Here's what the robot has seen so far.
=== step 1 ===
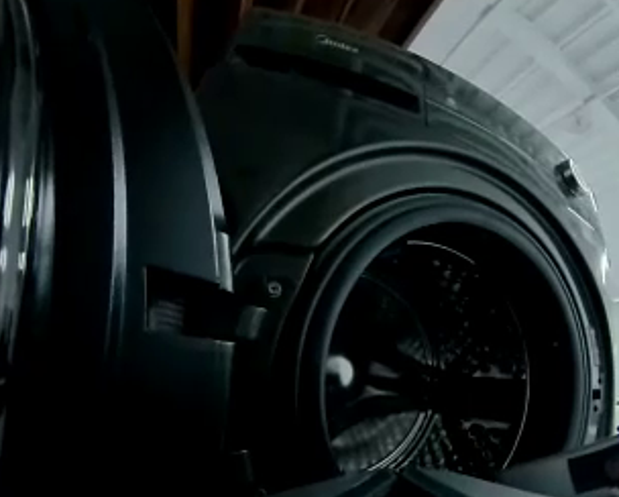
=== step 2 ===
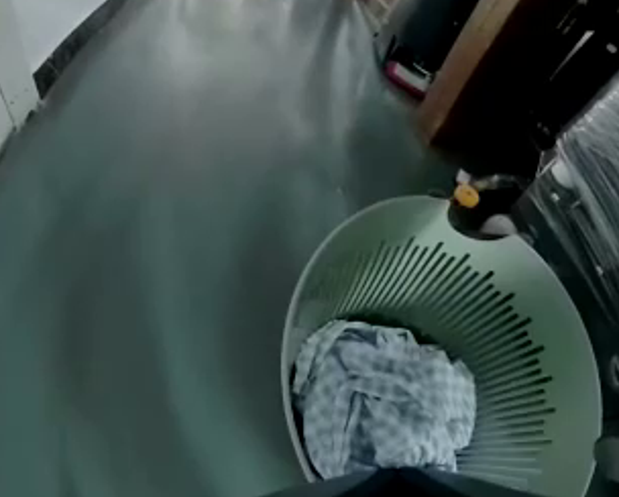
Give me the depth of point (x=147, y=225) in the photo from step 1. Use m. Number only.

0.134

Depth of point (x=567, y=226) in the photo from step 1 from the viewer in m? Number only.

0.312

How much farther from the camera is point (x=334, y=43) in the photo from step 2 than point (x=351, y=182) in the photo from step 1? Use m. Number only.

1.003

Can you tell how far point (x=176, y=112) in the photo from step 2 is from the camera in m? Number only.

0.819

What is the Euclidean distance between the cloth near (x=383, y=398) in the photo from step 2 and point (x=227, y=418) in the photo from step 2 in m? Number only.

0.243

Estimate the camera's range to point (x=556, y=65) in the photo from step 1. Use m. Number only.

1.486

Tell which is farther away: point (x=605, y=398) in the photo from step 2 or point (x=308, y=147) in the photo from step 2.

point (x=308, y=147) in the photo from step 2

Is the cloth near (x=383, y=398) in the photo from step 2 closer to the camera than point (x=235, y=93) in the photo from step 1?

no

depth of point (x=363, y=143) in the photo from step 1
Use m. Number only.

0.266

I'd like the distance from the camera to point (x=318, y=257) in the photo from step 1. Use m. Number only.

0.232

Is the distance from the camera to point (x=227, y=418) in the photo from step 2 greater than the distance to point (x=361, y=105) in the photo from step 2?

no

